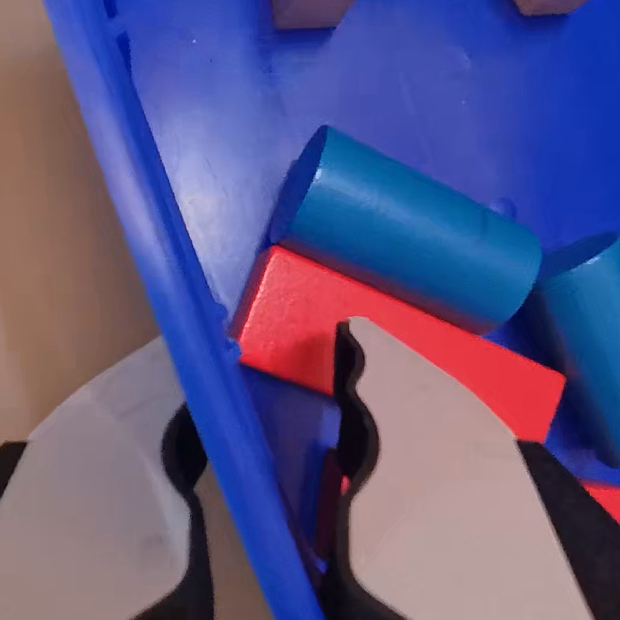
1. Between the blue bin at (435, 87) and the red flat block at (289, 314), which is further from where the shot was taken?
The blue bin.
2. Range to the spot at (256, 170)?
6.5in.
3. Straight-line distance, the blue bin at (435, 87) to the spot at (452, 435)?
4.5in.
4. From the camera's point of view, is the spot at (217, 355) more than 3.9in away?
No.
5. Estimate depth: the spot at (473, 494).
3.3in.
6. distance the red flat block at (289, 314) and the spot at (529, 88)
3.8in.
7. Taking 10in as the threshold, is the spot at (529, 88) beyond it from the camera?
No.
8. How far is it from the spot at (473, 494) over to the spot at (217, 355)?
1.5in.
